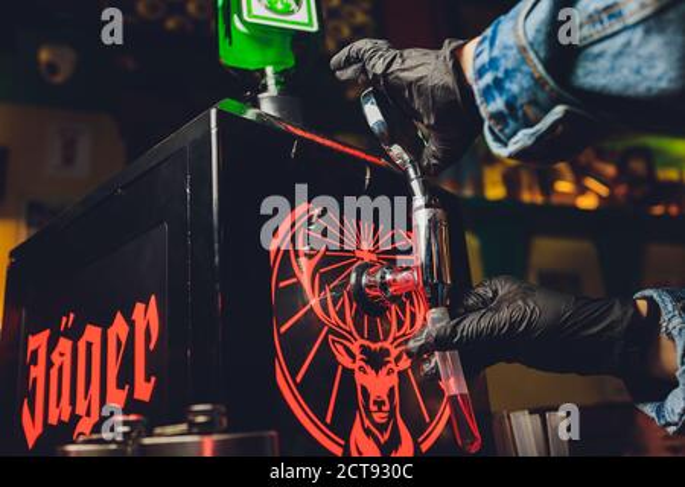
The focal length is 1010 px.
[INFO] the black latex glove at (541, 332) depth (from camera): 0.840 meters
